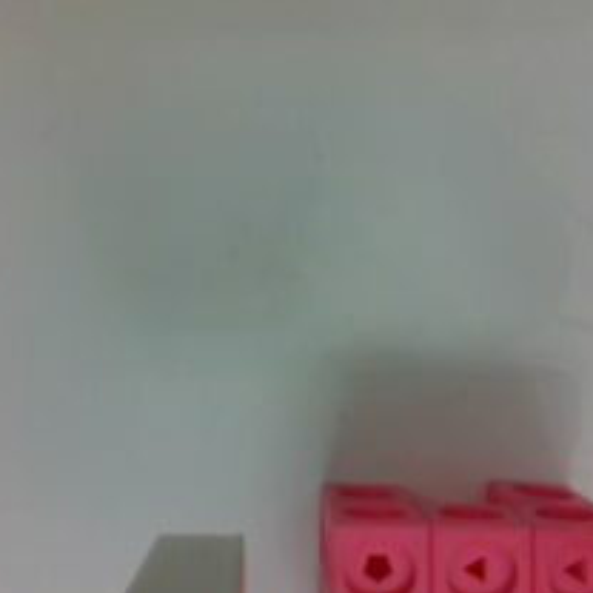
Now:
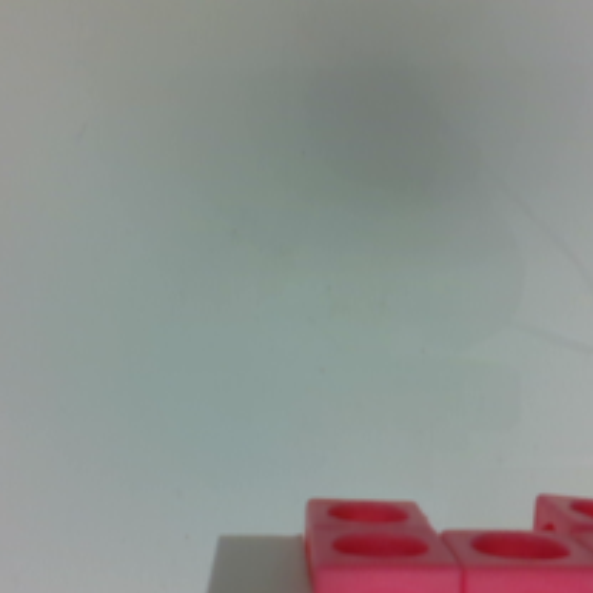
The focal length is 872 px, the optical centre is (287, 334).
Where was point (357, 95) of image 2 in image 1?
[380, 76]
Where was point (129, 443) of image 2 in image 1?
[103, 506]
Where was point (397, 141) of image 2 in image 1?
[430, 132]
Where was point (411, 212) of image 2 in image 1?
[448, 220]
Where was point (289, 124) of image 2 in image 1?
[296, 112]
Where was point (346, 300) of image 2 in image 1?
[368, 329]
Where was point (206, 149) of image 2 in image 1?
[194, 145]
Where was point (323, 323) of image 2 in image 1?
[340, 357]
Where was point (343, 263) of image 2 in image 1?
[364, 284]
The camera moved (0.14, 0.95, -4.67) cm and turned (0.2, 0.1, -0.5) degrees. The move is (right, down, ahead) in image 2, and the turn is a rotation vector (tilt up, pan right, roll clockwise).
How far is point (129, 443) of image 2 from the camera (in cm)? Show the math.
Match in image 1: (103, 506)
Lens distortion: small
With the camera's turn undone = (103, 506) rotated by (-0.2, -0.1, 0.5) degrees = (100, 508)
Disparity in y = 508 - 443 = 65 px
Pixels from centre = 508 - 334 = 174 px
Depth = (focal length × move down - pixels from centre × move ahead) / disparity = (872 × 0.95 - 174 × (-4.67)) / 65 = (828.4 - (-812.58)) / 65 = 1640.98 / 65 = 25.2 cm
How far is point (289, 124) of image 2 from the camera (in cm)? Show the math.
Match in image 1: (296, 112)
Lens distortion: small
With the camera's turn undone = (296, 112) rotated by (-0.2, -0.1, 0.5) degrees = (296, 115)
Disparity in y = 115 - 124 = -9 px, too small to triangulate
Depth ≈ 25.0 cm
